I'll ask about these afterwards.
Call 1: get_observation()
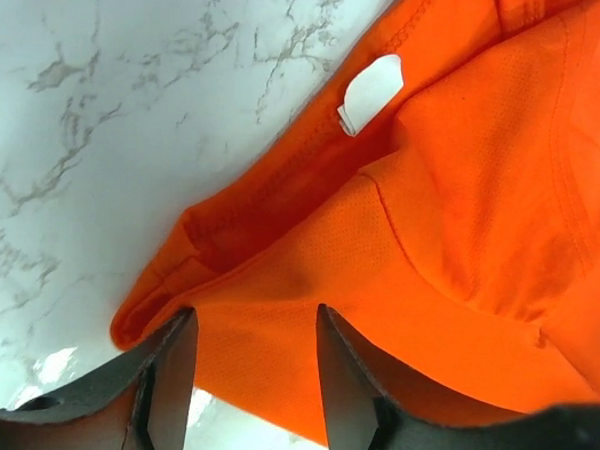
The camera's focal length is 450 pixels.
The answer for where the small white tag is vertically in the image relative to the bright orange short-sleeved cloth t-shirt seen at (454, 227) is up.
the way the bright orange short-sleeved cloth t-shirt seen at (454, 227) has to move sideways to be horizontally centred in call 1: left.
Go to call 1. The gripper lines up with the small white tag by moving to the right.
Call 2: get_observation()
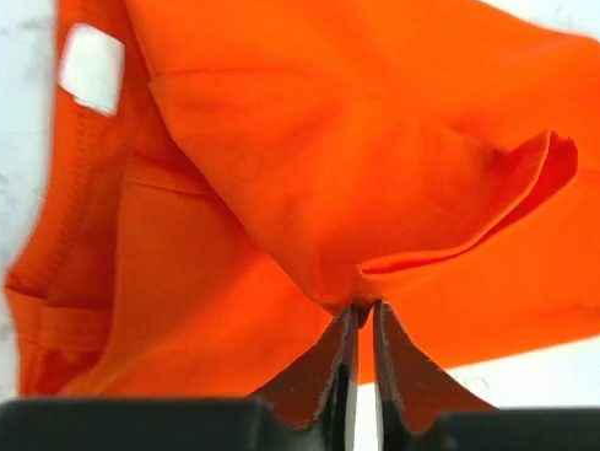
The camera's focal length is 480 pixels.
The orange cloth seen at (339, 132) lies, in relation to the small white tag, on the right side of it in the image.
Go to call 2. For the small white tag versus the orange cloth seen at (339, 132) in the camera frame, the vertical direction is up.
